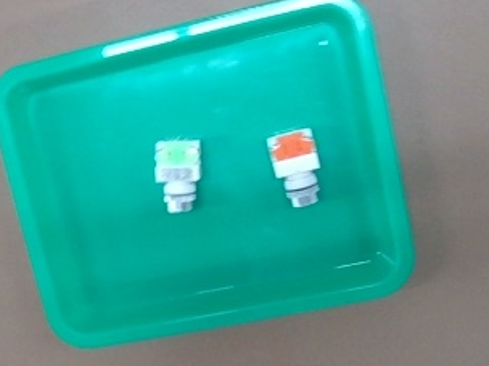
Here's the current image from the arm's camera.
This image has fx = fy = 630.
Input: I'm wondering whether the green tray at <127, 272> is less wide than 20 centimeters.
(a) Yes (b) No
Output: (b) No
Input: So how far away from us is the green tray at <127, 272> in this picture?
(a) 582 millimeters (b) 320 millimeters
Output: (a) 582 millimeters
